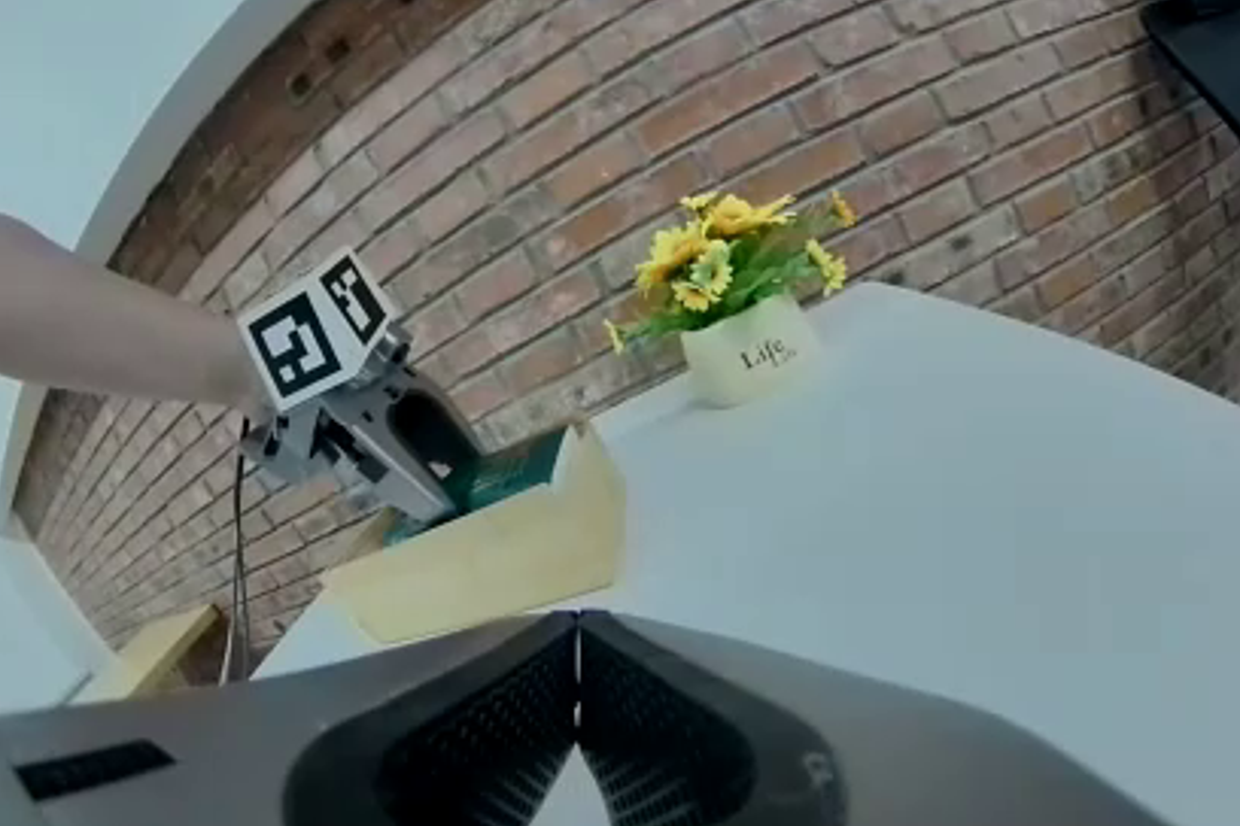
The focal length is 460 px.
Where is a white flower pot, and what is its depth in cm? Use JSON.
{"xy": [764, 347], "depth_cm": 38.8}
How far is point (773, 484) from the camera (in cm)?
28.2
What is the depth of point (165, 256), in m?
0.647
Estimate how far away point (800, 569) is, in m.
0.208
